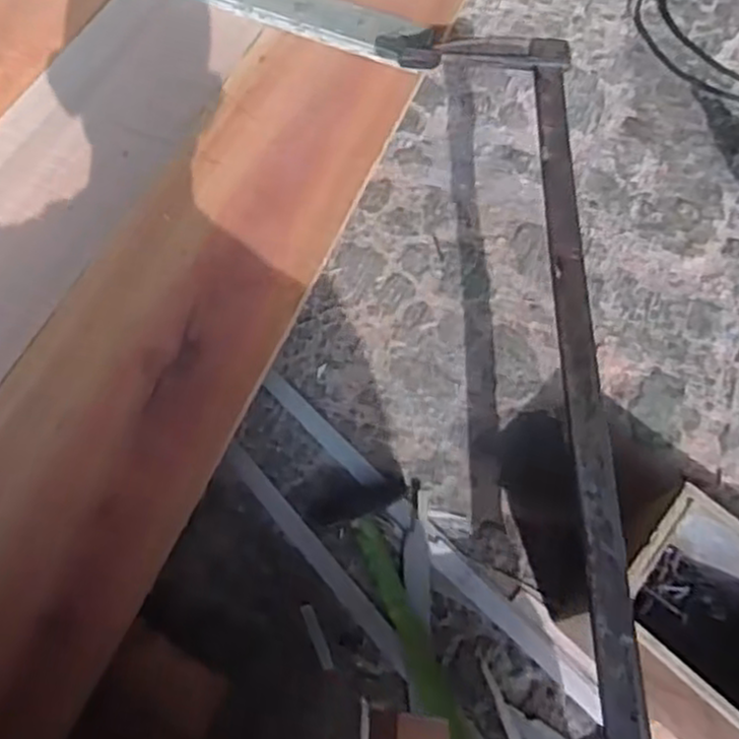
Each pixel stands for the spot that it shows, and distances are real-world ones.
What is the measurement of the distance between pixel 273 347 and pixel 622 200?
452 millimetres

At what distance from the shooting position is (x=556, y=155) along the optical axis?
717 mm

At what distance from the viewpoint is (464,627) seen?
0.67m

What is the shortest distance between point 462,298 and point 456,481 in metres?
0.19

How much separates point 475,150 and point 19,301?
1.795 ft

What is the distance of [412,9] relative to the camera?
0.86m

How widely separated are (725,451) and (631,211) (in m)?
0.27

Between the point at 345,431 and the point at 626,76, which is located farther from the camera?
the point at 626,76

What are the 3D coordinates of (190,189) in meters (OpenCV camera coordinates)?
(-0.184, -0.184, 0.708)

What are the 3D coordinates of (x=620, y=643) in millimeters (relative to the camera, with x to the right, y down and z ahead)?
(157, 176, 563)

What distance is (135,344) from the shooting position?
24.70 inches

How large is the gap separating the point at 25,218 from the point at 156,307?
172mm

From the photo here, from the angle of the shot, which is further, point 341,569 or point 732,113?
point 732,113

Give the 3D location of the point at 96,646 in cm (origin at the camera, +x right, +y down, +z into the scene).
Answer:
(-20.1, 19.7, 53.1)

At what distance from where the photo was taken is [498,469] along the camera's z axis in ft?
2.38

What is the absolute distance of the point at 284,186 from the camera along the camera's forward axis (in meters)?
0.73

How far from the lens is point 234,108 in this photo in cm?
76.2

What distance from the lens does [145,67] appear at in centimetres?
76.5

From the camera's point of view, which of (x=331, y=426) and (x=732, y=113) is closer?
(x=331, y=426)

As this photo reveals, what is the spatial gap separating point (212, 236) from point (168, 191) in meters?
0.07

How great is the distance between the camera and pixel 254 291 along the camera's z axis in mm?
670
